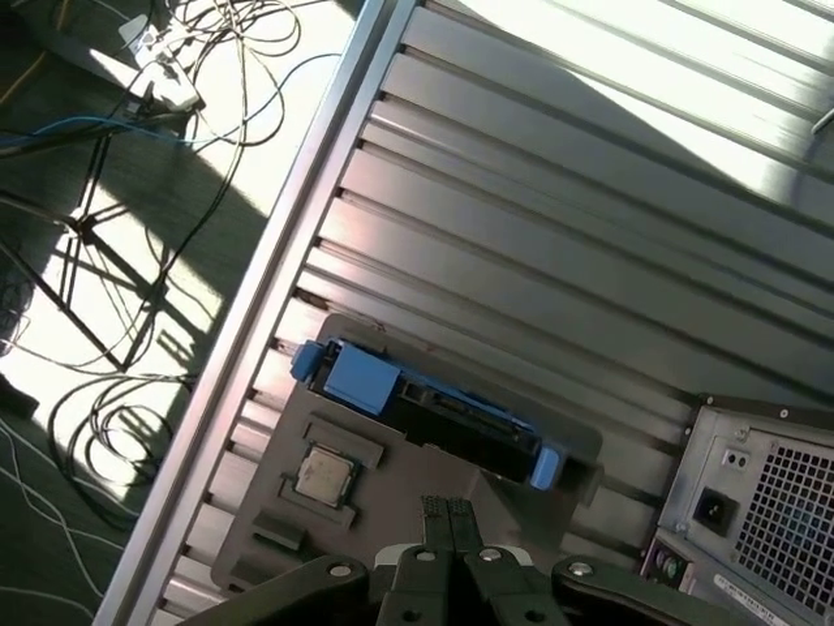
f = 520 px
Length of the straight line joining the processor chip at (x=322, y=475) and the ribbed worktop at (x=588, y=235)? Approximately 0.257 meters
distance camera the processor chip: Approximately 0.349 meters
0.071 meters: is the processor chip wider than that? No
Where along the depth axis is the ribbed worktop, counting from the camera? Approximately 0.383 meters
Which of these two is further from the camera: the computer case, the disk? The computer case
